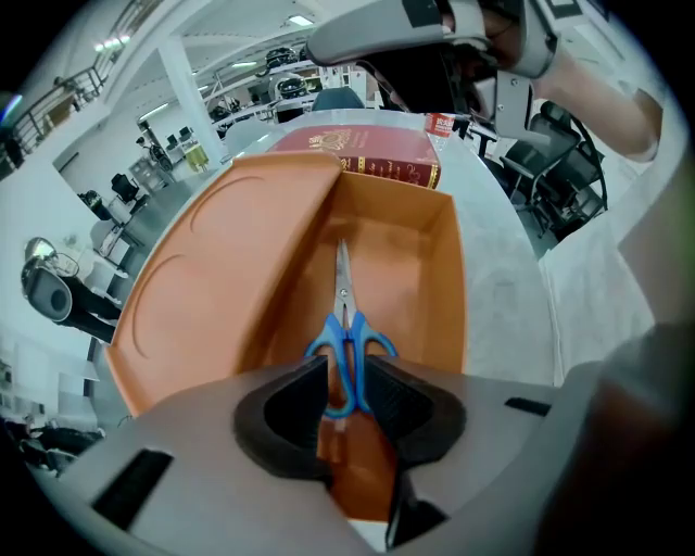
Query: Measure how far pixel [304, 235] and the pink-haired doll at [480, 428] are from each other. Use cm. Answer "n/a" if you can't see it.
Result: n/a
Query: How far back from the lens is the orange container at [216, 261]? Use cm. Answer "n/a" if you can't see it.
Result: ~9.9 centimeters
